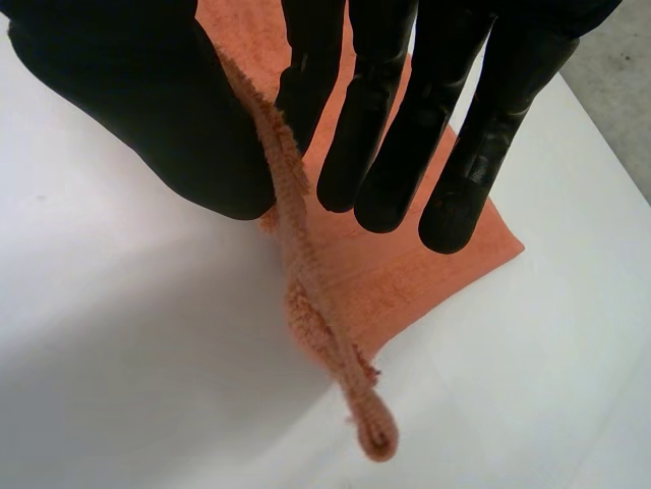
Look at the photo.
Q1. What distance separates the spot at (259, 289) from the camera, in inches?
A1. Its depth is about 10.0 in.

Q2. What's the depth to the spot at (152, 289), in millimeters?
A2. 228 mm from the camera.

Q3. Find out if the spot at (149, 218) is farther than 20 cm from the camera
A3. yes

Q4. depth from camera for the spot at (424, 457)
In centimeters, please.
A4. The depth is 27.3 cm.

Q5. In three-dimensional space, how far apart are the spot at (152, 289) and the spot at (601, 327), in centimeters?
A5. Around 44.0 cm, point to point.

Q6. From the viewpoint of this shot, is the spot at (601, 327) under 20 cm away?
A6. no

